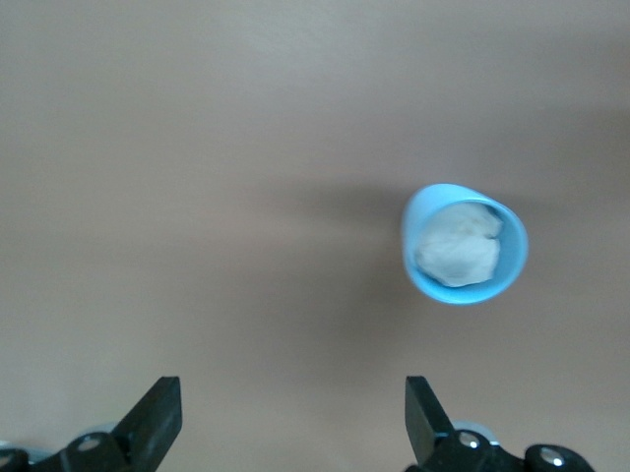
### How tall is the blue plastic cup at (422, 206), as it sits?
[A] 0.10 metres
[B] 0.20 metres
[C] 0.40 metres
A

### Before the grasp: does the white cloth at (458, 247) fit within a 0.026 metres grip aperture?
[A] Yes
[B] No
B

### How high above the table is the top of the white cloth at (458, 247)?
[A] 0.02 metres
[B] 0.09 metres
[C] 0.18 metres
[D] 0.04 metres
B

